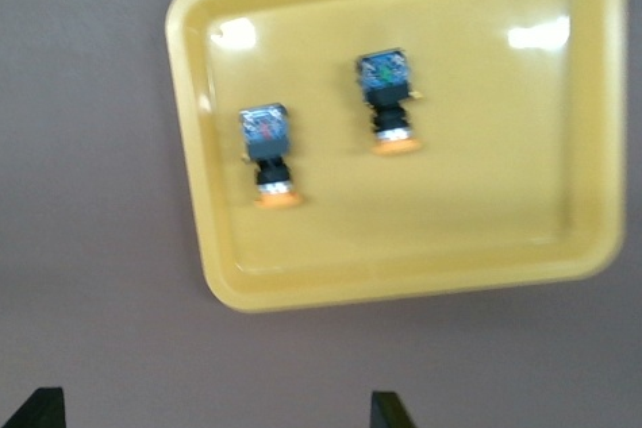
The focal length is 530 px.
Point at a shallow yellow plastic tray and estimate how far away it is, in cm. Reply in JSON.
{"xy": [592, 101], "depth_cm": 40.3}
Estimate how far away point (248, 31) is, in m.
0.421
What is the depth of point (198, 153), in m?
0.418
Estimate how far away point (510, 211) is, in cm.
43.9
